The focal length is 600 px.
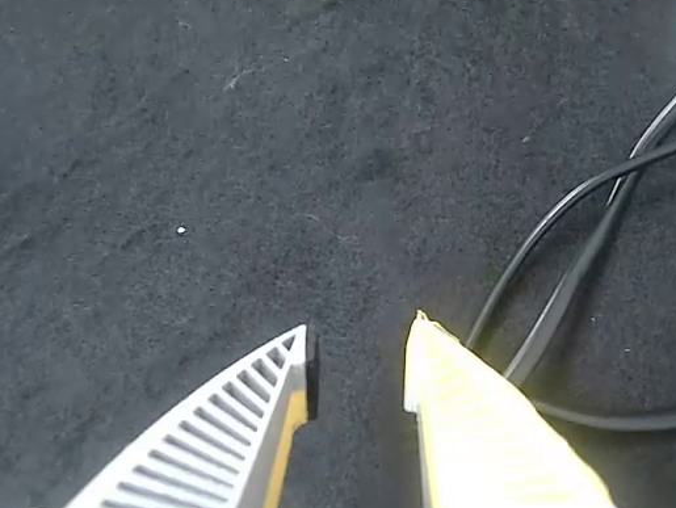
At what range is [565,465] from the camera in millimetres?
85

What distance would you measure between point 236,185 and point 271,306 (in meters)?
0.039

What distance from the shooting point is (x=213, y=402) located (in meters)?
0.103

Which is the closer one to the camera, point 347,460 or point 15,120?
point 347,460

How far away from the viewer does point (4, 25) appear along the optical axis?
207mm

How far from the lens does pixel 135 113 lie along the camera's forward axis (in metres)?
0.190

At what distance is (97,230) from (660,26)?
179 mm

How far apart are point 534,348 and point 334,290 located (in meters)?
0.055

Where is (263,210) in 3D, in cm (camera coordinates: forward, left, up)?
(17.5, 2.2, 1.3)

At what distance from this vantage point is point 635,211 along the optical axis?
0.162 m

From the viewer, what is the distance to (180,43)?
196mm

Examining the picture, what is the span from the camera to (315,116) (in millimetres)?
182

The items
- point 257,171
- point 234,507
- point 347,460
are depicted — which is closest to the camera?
point 234,507

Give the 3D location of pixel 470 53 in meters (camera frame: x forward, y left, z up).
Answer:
(0.183, -0.041, 0.062)

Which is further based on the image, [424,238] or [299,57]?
[299,57]

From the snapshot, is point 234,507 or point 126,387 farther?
point 126,387

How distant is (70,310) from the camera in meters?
0.172

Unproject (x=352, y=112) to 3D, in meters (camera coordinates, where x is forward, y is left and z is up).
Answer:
(0.181, -0.004, 0.043)

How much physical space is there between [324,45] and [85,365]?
120 millimetres

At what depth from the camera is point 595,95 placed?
6.84 inches

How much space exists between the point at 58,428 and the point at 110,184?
7.1 centimetres

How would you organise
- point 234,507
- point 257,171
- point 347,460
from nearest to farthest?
1. point 234,507
2. point 347,460
3. point 257,171

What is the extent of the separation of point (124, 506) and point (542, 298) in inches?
4.52
